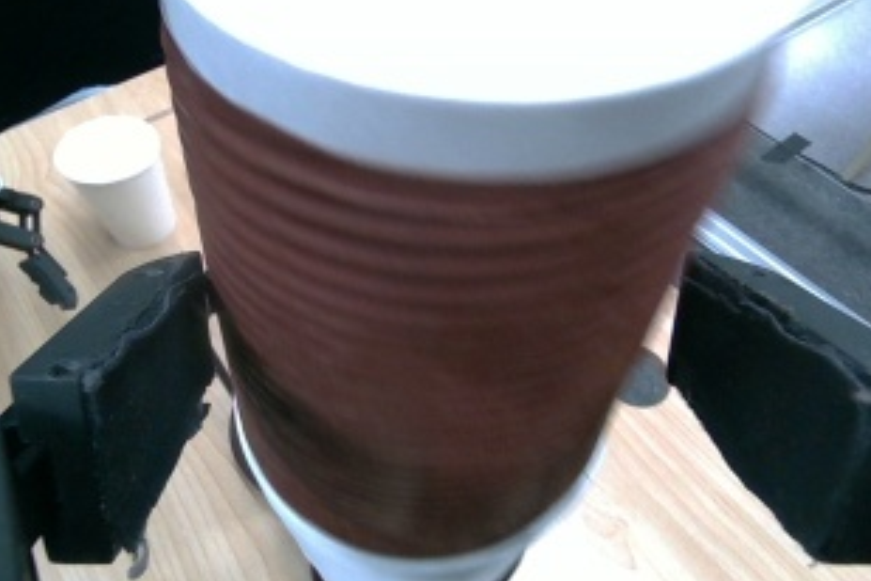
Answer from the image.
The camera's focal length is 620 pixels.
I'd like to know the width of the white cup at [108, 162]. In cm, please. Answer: 6.8 cm
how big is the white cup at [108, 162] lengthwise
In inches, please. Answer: 4.3 in
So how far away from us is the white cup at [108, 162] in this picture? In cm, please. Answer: 45.9 cm
